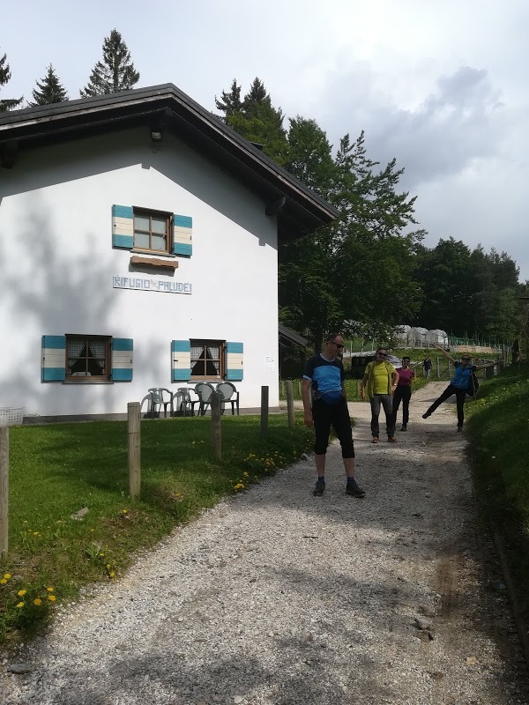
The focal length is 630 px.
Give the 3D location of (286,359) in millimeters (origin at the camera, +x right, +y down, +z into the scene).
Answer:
(1473, 433, 41219)

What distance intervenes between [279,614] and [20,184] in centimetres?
1270

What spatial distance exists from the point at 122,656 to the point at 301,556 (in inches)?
75.9

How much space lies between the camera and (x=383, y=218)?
1560 inches

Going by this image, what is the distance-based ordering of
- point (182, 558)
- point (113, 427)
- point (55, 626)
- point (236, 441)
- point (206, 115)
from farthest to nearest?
1. point (206, 115)
2. point (113, 427)
3. point (236, 441)
4. point (182, 558)
5. point (55, 626)

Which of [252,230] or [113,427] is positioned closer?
[113,427]

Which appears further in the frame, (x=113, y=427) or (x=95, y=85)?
(x=95, y=85)

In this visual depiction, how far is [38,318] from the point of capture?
14281 mm

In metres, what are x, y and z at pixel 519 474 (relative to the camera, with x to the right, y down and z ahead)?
(2.79, 1.34, 6.88)

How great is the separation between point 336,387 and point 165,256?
979 centimetres

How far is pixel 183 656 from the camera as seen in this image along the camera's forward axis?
356 cm

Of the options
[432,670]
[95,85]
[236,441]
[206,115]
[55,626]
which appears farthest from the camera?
[95,85]

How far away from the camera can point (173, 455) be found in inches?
354

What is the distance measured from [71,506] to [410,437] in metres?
8.06

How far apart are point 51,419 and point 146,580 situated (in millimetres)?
10414

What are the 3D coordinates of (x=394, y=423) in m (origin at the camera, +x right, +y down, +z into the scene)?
(2.48, 1.35, 11.99)

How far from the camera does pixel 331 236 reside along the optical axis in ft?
129

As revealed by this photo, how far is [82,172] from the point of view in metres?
14.9

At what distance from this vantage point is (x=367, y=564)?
16.2 ft

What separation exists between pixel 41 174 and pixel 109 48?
142 ft

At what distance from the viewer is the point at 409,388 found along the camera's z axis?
1360 cm

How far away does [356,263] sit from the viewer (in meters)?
38.8

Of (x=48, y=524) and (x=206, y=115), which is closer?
(x=48, y=524)
